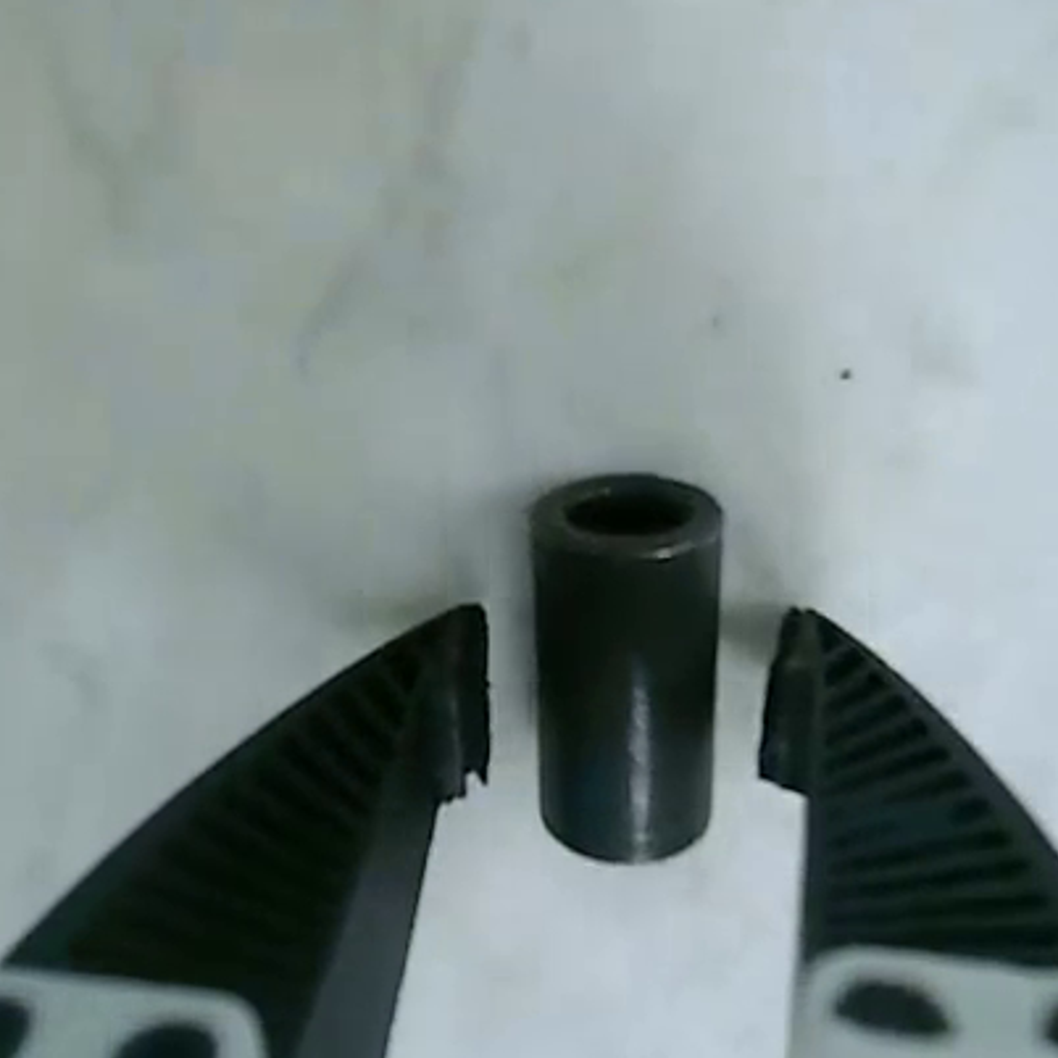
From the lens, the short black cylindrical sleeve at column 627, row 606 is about 108 mm away.
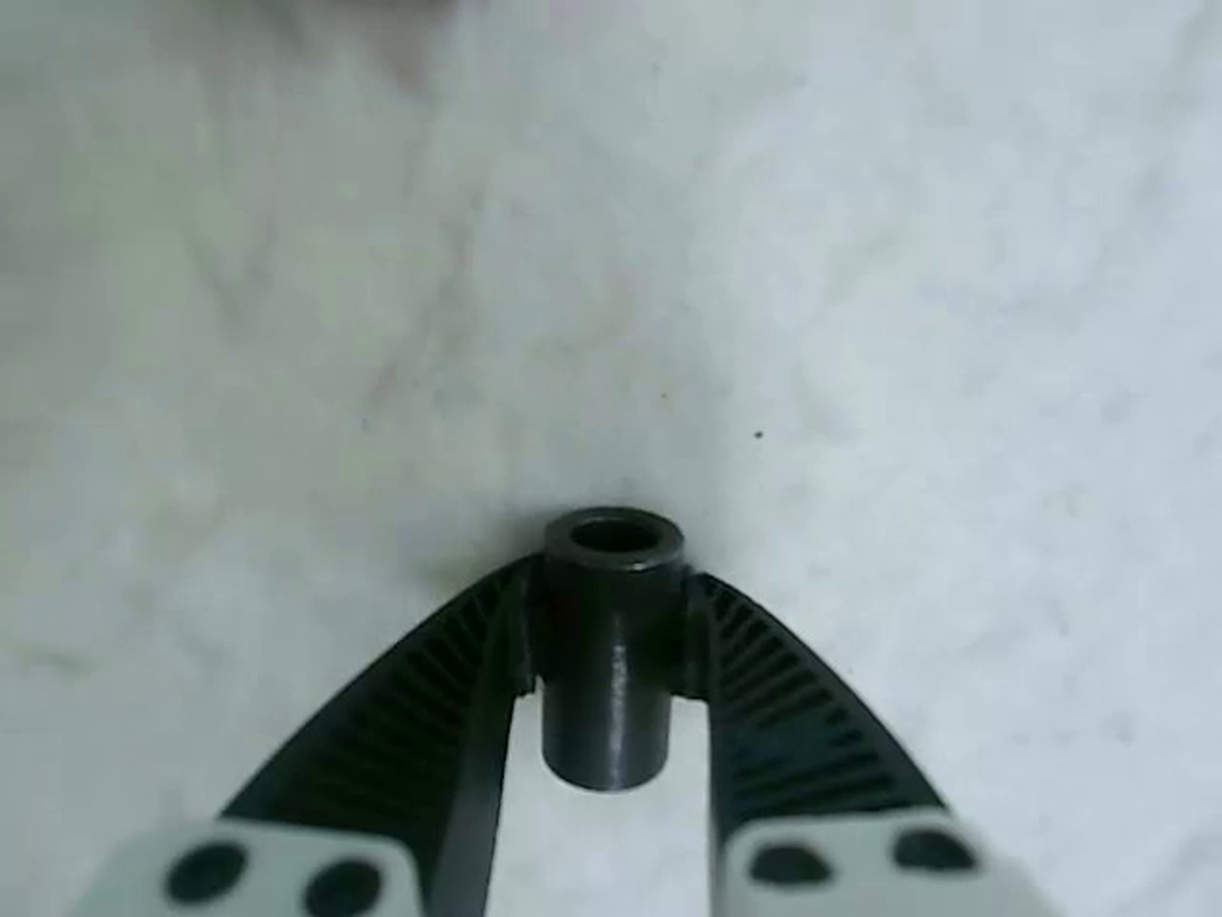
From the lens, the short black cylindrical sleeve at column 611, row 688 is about 111 mm away.
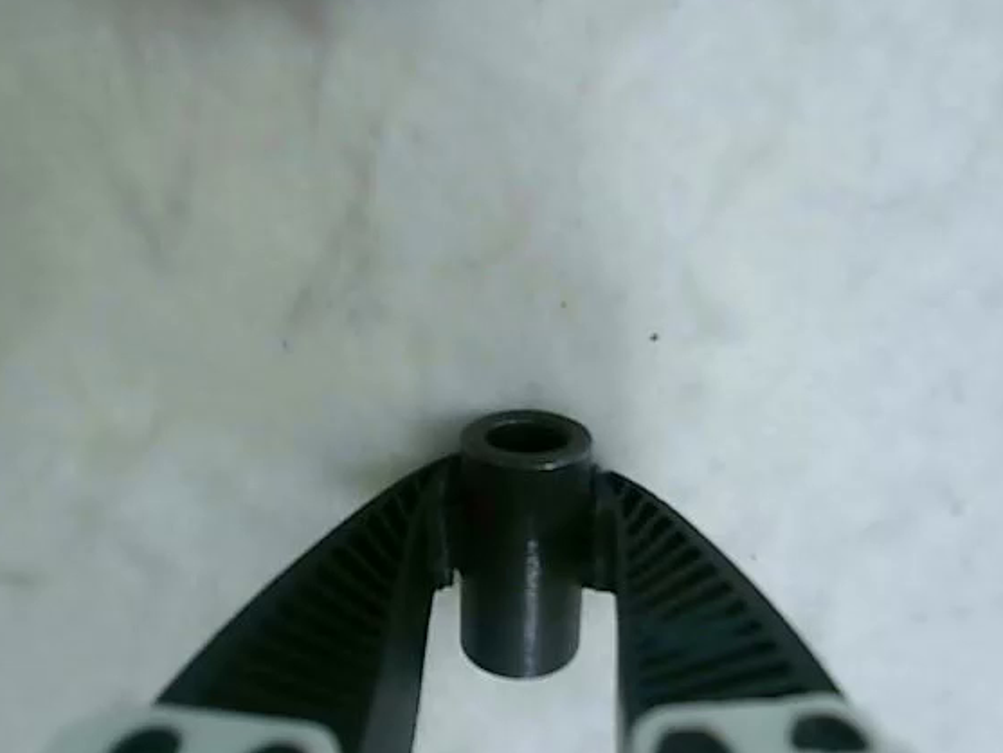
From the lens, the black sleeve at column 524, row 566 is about 110 mm away.
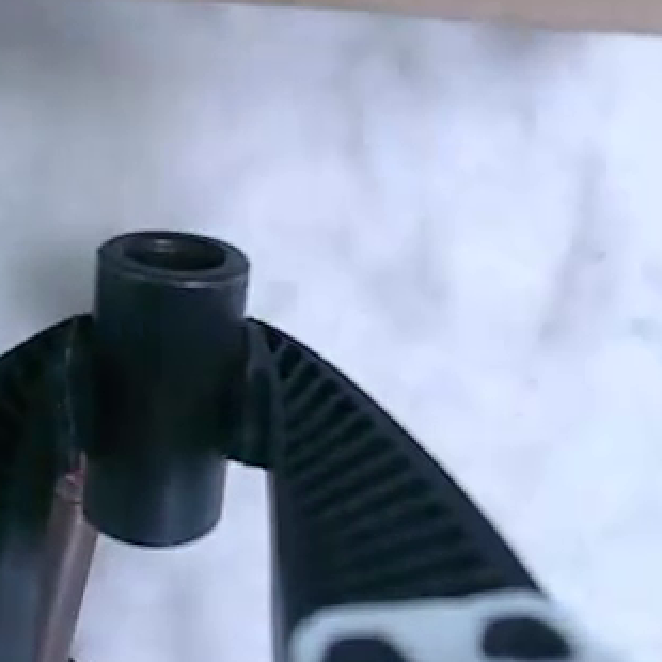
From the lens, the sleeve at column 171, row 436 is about 120 mm away.
